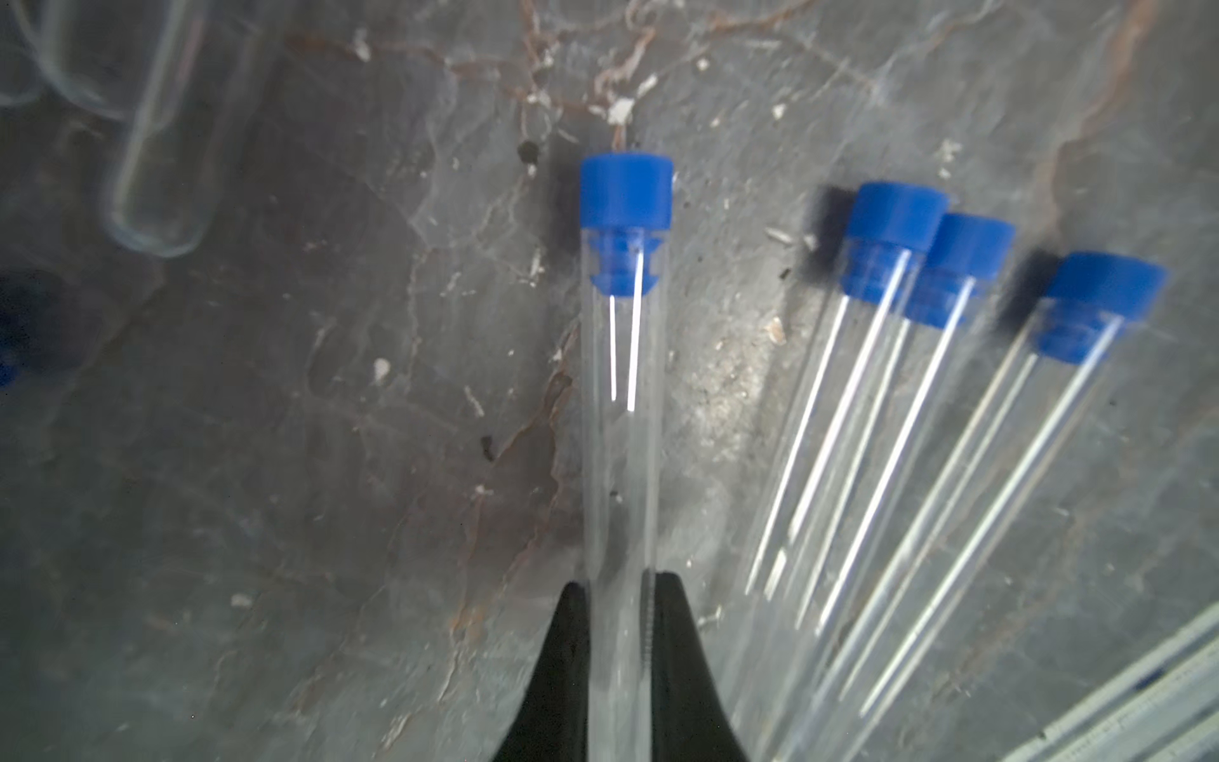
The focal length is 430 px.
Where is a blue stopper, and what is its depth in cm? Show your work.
Pixel: (619, 204)
Endpoints: (580, 190), (671, 192)
Span in pixels = sqrt((671 - 580)^2 + (192 - 190)^2) = 91 px
True span: about 1.6 cm
Depth = focal length * true span / span in pixels = 430 * 1.6 / 91 = 7.6 cm
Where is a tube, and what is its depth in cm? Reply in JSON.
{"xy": [218, 43], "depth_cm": 7.5}
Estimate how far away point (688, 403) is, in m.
0.099
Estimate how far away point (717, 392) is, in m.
0.099
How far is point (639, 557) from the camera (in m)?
0.107
